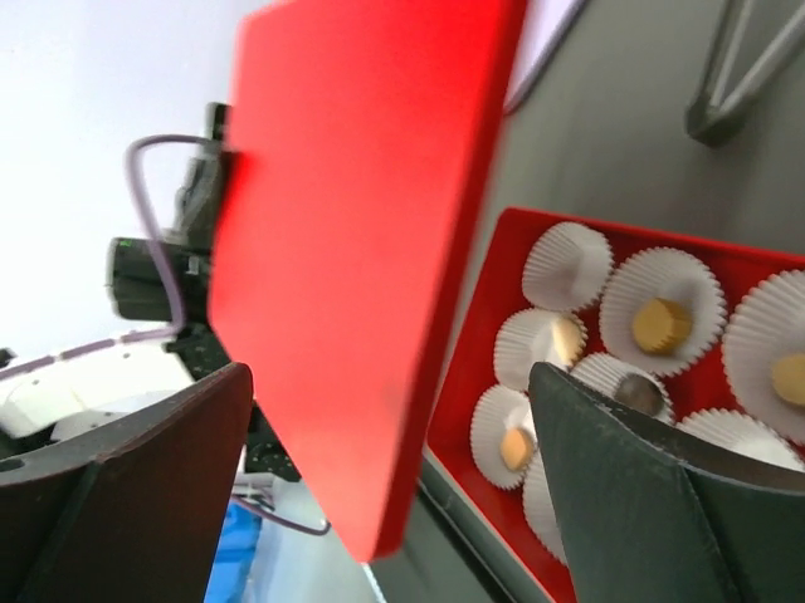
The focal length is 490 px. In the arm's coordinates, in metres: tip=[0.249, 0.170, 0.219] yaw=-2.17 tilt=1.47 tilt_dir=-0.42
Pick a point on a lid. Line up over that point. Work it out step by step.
Lid: at (366, 226)
Where the gripper would land: (390, 372)
Offset right in the image ≈ 0.008 m, after correcting for the viewing angle (in raw pixels, the point is left of the landing spot)
Offset up in the image ≈ 0.043 m
Image right, in the arm's axes = (cos(yaw), sin(yaw)) = (cos(-2.17), sin(-2.17)) = (-0.564, -0.826)
Image up, in the arm's axes = (-sin(yaw), cos(yaw)) = (0.826, -0.564)
Move = offset right · image right + offset up · image up = 0.008 · (-0.564, -0.826) + 0.043 · (0.826, -0.564) = (0.031, -0.031) m
New position = tip + move = (0.249, 0.170) + (0.031, -0.031) = (0.280, 0.139) m
Length of the move = √(0.031² + (-0.031)²) = 0.044 m
Lined up already (within 0.02 m)? 0.044 ≥ 0.02, so no
